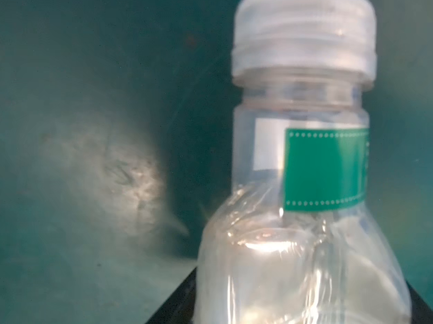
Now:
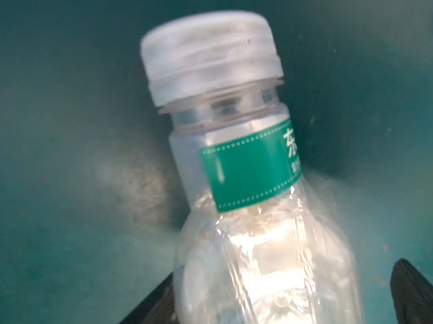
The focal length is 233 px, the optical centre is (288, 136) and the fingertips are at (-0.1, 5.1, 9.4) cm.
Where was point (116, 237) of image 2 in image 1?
[111, 225]
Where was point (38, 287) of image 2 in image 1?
out of view
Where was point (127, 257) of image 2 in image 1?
[118, 249]
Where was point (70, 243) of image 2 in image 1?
[54, 223]
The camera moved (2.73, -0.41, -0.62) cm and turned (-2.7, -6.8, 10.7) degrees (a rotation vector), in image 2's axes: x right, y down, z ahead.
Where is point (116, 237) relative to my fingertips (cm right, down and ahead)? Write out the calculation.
Match in image 1: (111, 225)
Lens distortion: small
Corrected for the turn = (111, 225) rotated by (2.7, 6.8, -10.7) degrees = (170, 233)
Shift in x = 170 − 116 = 54 px
Pixels from centre = 170 − 288 = -118 px
Depth = (focal length × move right − pixels from centre × move ahead) ÷ shift = (233 × 2.73 − (-118) × (-0.62)) ÷ 54 = (636.09 − 73.16) ÷ 54 = 562.93 ÷ 54 = 10.4 cm
Right of the camera ≈ -7.7 cm
Down from the camera ≈ 4.2 cm
Offset = (right, down, depth) − fingertips = (-7.7, 4.2, 10.4) − (-0.1, 5.1, 9.4) = (-7.6, -0.9, 1.0) cm
If I closed now, would that point be between the fingertips? no
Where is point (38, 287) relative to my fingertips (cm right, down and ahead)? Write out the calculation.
Match in image 1: out of view, so can't triangulate
Estimated depth ≈ 10.4 cm
Right of the camera ≈ -11.2 cm
Down from the camera ≈ 6.3 cm
Offset = (right, down, depth) − fingertips = (-11.2, 6.3, 10.4) − (-0.1, 5.1, 9.4) = (-11.1, 1.2, 1.0) cm
If I closed now, would that point be between the fingertips? no
